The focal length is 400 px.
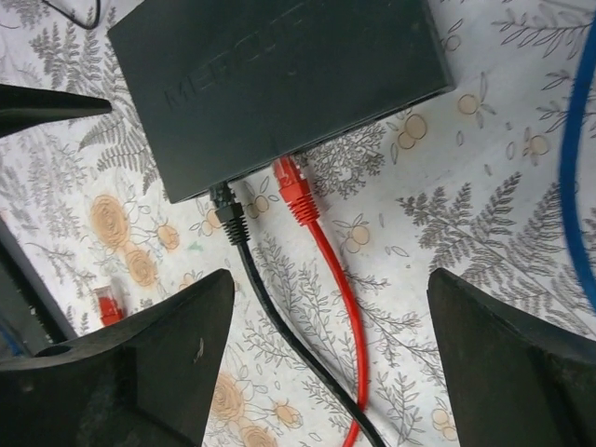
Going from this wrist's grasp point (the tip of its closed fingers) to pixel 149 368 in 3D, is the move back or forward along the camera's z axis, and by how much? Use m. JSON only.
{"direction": "back", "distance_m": 0.065}

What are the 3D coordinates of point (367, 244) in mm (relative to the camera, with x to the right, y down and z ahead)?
(36, 11, 205)

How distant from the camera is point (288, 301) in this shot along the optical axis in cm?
23.8

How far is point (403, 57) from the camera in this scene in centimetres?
15.4

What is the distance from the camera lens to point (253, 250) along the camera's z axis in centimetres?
24.2

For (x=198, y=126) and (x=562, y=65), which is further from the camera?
(x=198, y=126)

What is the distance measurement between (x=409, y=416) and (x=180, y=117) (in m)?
0.201

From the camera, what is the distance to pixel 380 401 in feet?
0.726

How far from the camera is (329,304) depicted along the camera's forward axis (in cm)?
22.4

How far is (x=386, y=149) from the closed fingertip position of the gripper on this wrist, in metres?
0.075

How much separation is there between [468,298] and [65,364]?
91mm

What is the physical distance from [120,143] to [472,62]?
0.732 feet

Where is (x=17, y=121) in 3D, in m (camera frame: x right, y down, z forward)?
(-0.113, -0.041, 0.172)

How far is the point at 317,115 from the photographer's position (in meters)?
0.176

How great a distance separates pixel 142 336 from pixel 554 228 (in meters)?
0.161

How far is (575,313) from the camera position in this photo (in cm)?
16.3

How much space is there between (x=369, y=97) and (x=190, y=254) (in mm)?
161

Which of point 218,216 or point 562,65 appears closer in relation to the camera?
point 562,65

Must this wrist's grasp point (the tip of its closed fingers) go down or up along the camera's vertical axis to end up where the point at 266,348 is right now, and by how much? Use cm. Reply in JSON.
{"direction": "down", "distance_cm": 5.8}

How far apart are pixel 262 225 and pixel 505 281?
0.432 ft

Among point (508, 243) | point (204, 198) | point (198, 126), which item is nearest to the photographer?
point (508, 243)

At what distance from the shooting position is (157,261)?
11.24 inches

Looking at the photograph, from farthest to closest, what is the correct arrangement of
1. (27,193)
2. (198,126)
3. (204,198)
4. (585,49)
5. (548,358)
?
(27,193)
(204,198)
(198,126)
(585,49)
(548,358)

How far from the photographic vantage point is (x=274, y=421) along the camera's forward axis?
0.264 meters

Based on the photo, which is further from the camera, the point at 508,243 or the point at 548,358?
the point at 508,243

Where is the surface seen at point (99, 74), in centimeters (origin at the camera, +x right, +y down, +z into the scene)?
(-12.9, -9.7, 27.4)

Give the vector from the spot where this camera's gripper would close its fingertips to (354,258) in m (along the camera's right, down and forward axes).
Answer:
(0.018, -0.002, 0.062)
